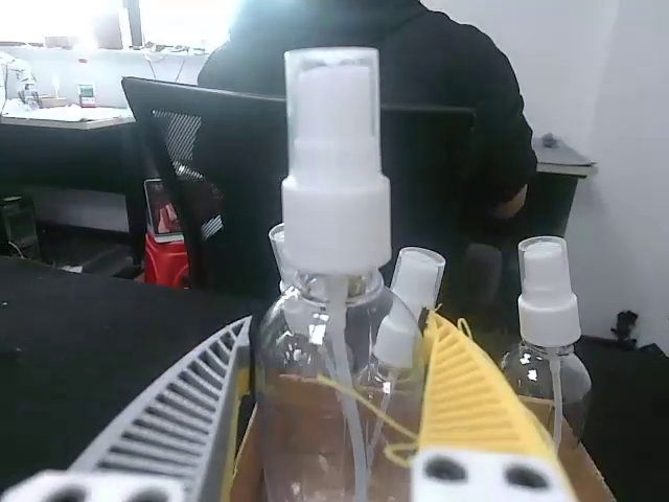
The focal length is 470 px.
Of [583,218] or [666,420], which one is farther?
[583,218]

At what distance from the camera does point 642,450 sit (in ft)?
1.192

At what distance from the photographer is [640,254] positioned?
4.917 ft

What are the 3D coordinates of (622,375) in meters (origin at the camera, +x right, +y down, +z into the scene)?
(0.284, 0.125, 0.467)

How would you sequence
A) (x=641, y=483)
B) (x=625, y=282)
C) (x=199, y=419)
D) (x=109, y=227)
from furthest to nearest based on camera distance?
(x=109, y=227) → (x=625, y=282) → (x=641, y=483) → (x=199, y=419)

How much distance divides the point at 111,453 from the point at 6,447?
13.92 inches

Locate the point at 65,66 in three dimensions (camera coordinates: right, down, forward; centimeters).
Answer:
(-149.1, -101.5, 262.5)

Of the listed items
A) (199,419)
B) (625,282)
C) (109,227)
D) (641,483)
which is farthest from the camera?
(109,227)

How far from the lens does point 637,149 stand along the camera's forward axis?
4.753ft

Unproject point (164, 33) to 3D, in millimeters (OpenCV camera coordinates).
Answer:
(-923, -1173, 2583)

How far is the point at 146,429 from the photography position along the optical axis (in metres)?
0.085

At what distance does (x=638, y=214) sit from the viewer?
4.839ft

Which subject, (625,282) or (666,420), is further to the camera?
(625,282)

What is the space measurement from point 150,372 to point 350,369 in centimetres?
39.3

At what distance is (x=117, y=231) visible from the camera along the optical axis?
2424mm

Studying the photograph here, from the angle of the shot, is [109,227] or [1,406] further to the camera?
[109,227]

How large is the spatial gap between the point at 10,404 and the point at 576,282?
161.6 centimetres

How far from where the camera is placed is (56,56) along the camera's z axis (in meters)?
2.617

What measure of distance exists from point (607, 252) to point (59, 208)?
2.491 metres

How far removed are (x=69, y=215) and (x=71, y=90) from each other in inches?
29.61

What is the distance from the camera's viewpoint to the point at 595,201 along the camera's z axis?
1525mm

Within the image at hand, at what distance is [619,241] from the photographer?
1514 mm

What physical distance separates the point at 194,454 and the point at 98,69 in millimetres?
3004
